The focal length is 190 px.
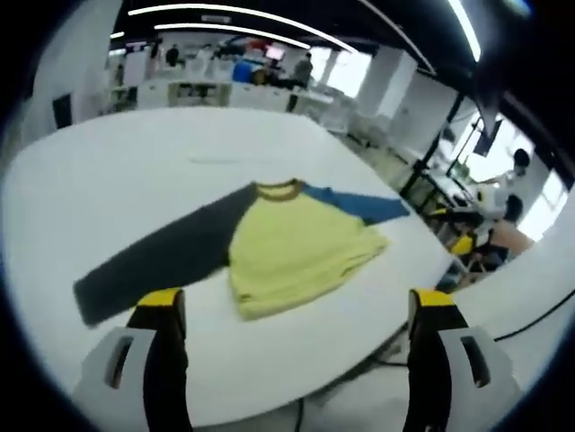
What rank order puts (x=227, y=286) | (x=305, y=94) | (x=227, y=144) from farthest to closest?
(x=305, y=94), (x=227, y=144), (x=227, y=286)

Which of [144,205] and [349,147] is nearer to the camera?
[144,205]

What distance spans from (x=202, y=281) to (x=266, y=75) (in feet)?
8.393

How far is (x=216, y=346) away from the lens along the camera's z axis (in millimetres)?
190

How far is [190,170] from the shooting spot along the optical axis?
0.434 metres

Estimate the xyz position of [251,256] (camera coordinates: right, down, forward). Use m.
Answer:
(-0.077, 0.078, 0.316)

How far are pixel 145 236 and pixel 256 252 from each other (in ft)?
0.702

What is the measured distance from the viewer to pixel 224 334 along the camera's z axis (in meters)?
0.208

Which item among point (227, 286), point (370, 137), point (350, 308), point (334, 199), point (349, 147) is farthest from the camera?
point (349, 147)

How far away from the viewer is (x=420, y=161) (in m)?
0.785

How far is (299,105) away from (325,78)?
131.70 inches

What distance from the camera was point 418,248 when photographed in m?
0.487

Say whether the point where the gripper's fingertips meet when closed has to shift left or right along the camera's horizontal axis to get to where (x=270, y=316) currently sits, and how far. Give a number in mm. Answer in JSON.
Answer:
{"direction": "left", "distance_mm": 34}

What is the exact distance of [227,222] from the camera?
35.5cm

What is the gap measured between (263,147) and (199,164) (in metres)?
0.253

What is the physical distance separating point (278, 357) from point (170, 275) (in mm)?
202

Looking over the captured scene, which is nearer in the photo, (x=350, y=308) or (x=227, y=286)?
(x=227, y=286)

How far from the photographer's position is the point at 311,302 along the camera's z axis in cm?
28.6

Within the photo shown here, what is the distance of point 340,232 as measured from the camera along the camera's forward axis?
1.414 feet

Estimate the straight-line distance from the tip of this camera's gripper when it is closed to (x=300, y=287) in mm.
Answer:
193

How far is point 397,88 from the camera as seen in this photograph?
3.195 m

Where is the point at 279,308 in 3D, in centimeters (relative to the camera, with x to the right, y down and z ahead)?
(-2.4, 14.8, 26.3)

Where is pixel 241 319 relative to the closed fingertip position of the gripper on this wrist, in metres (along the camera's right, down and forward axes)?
(-0.075, 0.105, 0.108)

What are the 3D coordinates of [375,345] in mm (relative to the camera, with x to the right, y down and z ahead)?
(138, 231, 247)

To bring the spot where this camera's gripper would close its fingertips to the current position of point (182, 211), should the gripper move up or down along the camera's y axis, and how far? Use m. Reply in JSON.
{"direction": "up", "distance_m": 0.048}

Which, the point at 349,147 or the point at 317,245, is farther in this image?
the point at 349,147

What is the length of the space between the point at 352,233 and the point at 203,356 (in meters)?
0.397
